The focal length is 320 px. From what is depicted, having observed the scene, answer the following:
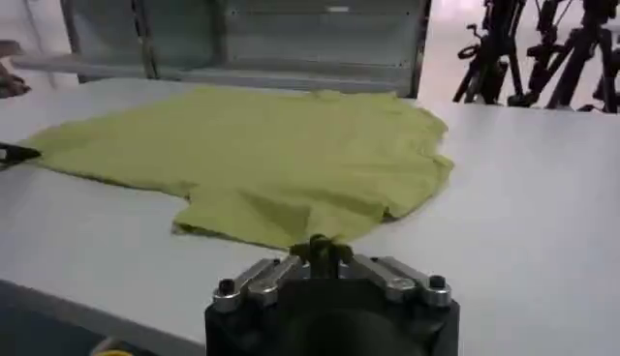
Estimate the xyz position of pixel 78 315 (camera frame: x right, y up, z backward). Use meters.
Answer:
(-0.142, -0.079, -0.191)

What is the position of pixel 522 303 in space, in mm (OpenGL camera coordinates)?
(123, -70, -187)

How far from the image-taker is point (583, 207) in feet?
0.929

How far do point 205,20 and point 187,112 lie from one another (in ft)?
3.624

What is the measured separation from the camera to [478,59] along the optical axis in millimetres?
1093

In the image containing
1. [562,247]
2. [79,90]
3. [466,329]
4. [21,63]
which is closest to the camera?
[466,329]

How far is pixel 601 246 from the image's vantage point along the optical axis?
23.4 centimetres

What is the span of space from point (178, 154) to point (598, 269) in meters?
0.397

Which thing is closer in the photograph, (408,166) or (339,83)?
(408,166)

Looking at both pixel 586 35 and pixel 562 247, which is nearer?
pixel 562 247

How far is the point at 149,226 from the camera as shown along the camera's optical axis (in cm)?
25.5

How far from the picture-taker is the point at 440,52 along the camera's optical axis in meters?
1.298

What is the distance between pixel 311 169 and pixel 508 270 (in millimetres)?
192

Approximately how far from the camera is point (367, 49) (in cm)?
137.0

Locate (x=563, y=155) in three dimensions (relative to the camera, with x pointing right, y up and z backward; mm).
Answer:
(306, 36, -389)

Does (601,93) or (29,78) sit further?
(29,78)

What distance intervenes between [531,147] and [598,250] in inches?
8.60

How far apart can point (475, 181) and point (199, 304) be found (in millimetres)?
282

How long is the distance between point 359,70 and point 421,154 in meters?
1.026

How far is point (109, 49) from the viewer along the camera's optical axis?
1743 millimetres

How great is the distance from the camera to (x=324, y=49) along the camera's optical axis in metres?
1.423

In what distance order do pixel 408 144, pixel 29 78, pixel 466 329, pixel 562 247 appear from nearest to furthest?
pixel 466 329 < pixel 562 247 < pixel 408 144 < pixel 29 78

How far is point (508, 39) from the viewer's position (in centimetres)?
93.2
